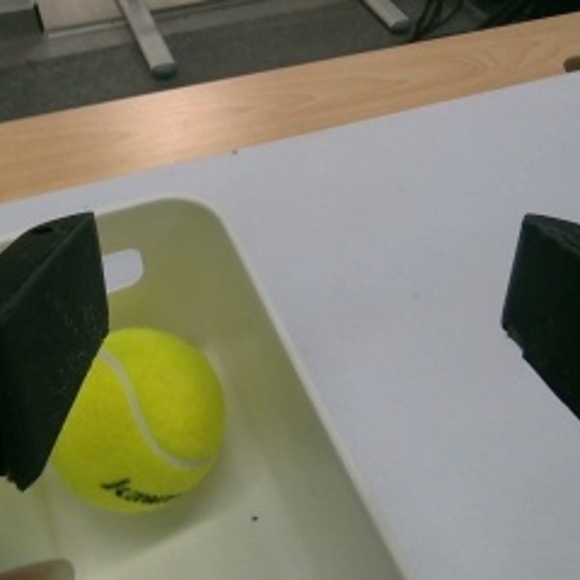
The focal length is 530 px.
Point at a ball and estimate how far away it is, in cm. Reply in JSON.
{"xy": [155, 424], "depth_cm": 18.0}
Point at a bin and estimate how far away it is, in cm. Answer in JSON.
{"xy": [293, 409], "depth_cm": 16.6}
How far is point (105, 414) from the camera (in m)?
0.18
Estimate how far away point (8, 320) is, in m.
0.07
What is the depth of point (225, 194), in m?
0.32
